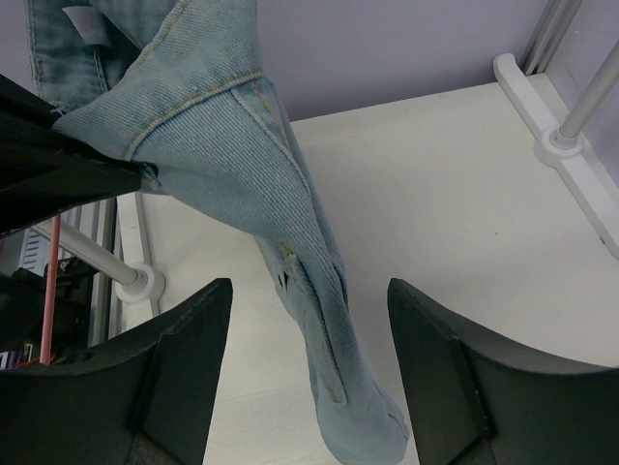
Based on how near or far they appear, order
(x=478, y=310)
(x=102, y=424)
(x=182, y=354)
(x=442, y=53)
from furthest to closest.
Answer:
(x=442, y=53)
(x=478, y=310)
(x=182, y=354)
(x=102, y=424)

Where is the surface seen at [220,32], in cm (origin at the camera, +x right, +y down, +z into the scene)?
(-3.3, -7.2, 13.3)

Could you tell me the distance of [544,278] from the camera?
480 millimetres

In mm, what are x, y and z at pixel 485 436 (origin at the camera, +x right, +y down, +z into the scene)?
(31, 36, 68)

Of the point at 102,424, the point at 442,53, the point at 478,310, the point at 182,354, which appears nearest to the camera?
the point at 102,424

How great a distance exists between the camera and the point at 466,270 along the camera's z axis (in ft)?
1.622

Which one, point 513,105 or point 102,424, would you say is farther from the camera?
point 513,105

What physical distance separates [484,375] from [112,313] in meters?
0.556

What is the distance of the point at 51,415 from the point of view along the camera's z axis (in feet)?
0.170

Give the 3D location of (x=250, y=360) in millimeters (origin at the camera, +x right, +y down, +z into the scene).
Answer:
(-79, 155, 471)

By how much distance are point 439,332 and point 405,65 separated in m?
0.598

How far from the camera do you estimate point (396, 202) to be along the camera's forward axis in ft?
1.797

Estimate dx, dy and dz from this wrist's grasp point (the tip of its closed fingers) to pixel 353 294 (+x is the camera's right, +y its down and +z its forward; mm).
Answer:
(54, 57, 346)

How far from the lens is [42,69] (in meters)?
0.184

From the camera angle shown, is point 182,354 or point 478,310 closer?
point 182,354

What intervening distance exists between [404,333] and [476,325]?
3.2cm

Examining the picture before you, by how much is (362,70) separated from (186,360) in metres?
0.588

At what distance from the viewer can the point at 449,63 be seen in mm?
608

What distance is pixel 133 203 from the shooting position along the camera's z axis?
569 mm

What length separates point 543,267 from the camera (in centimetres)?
48.7

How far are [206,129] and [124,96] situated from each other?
0.036m

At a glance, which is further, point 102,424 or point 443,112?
point 443,112

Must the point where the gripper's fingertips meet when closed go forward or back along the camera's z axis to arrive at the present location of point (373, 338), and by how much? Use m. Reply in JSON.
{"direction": "forward", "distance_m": 0.320}

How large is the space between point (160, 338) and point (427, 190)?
20.27 inches

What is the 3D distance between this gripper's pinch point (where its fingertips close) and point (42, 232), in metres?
0.310

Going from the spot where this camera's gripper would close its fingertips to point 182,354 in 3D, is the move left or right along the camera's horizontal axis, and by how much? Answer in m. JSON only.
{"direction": "left", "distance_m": 0.031}

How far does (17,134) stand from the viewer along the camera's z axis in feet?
0.427
